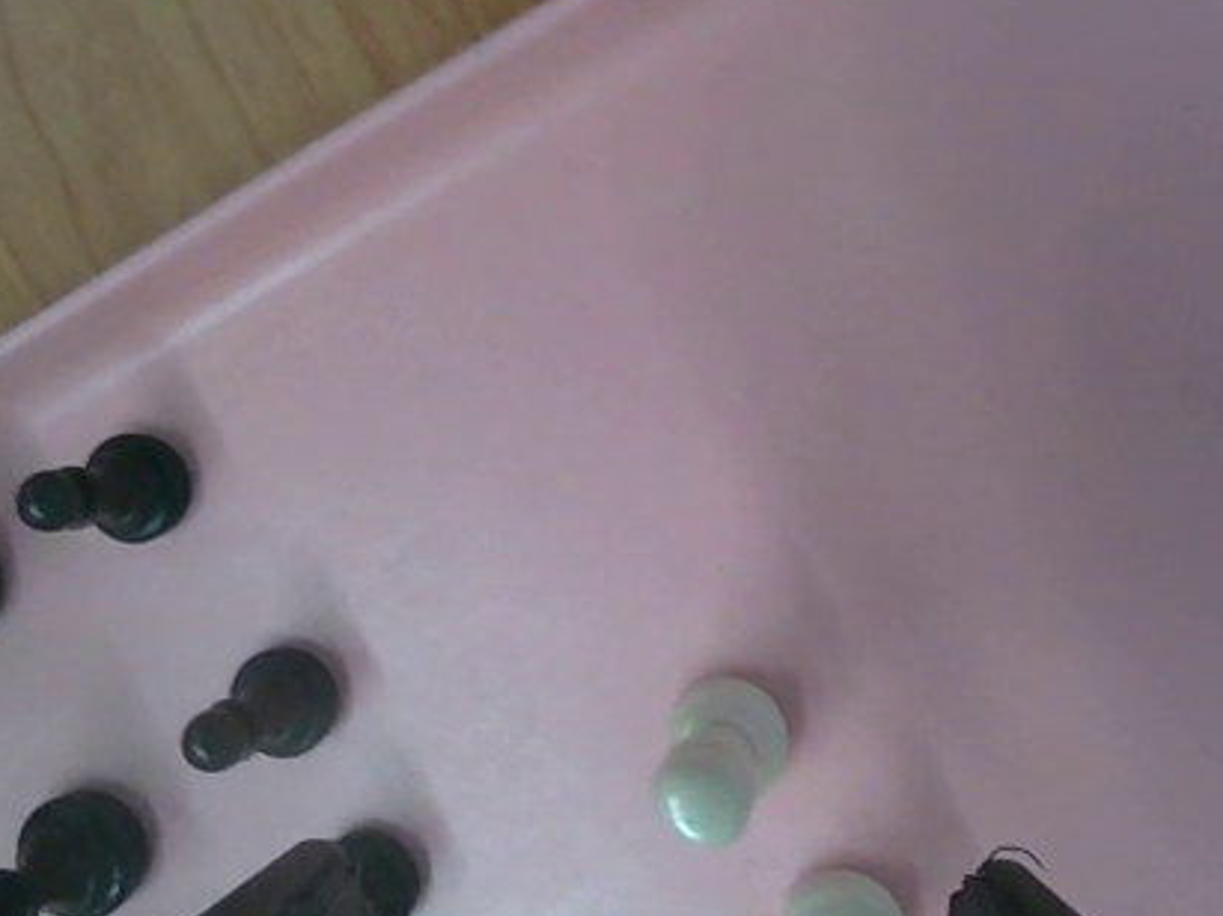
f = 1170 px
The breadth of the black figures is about 1.4 cm.
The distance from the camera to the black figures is 15.9 cm.
